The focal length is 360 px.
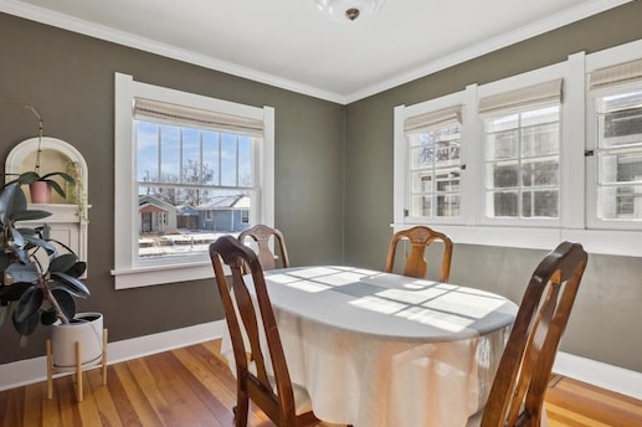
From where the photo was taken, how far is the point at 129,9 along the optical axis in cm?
243

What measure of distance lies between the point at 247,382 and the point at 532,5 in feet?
9.60

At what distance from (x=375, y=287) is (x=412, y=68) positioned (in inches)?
99.4

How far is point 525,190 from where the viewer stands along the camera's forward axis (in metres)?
2.81

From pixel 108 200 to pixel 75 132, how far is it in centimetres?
54

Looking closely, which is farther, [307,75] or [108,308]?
[307,75]

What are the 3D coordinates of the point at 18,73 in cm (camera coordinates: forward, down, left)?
(234, -94, 204)

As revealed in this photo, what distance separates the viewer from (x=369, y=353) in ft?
3.64

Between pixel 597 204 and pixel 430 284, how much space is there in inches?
58.9

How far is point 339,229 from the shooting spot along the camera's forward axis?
4295 mm

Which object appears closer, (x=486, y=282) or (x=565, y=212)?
(x=565, y=212)

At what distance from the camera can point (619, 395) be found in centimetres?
231

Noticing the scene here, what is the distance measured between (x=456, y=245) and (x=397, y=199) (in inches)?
29.7

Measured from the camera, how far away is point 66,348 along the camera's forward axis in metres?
2.13

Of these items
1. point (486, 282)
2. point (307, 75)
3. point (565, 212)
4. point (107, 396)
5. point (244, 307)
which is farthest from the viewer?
point (307, 75)

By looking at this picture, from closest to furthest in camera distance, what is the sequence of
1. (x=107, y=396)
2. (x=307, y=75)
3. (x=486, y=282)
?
(x=107, y=396) < (x=486, y=282) < (x=307, y=75)

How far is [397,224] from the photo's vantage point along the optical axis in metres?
3.67

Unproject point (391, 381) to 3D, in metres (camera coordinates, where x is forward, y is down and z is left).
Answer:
(1.08, 0.51, -0.22)

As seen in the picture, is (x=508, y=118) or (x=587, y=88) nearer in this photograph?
(x=587, y=88)

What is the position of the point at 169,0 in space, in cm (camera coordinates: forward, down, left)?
(234, -140, 100)

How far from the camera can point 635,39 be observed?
7.63 feet

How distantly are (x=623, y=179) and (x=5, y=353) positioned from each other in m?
4.24

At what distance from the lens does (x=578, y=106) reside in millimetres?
2534
